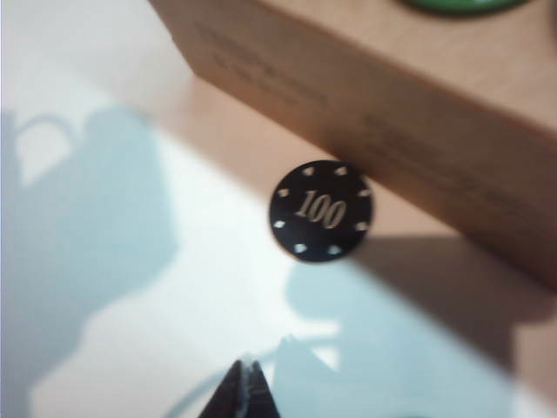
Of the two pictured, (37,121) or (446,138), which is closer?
(446,138)

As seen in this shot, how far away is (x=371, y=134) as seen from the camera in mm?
112

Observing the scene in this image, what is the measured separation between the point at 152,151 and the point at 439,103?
127 mm

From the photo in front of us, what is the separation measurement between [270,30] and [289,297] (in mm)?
85

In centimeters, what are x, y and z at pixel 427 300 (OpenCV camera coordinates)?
(4.6, 2.9, 12.7)

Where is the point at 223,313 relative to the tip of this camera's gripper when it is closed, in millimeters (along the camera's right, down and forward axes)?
(-13, 1, 47)

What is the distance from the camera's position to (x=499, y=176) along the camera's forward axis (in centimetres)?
8.8

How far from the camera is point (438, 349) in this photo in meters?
0.122

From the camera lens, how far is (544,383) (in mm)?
113

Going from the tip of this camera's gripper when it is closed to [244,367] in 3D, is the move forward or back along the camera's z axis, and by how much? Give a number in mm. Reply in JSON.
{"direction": "forward", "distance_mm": 40}

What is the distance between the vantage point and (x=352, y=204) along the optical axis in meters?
0.140

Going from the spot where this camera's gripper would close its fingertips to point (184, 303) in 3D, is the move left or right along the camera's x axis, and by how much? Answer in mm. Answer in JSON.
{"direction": "left", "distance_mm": 28}

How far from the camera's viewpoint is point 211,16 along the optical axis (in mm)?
116

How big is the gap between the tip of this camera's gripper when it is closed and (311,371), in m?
0.042

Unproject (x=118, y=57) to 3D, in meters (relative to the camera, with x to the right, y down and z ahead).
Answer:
(-0.080, -0.073, 0.194)

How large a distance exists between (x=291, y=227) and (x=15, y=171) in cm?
14.1

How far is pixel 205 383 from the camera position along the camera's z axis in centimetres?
13.7

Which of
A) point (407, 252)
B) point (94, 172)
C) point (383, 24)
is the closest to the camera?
point (383, 24)

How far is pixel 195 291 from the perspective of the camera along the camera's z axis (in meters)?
0.148

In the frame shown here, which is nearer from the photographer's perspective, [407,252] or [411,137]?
[411,137]

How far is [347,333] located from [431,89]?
0.083m

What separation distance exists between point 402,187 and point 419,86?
0.054m

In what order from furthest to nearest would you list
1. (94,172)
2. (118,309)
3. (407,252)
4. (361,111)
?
(94,172) → (118,309) → (407,252) → (361,111)

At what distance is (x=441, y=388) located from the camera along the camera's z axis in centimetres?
11.9

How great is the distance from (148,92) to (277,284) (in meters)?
0.108

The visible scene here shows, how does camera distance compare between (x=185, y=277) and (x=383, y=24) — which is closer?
(x=383, y=24)

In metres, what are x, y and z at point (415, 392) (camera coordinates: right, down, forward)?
(0.040, 0.056, 0.121)
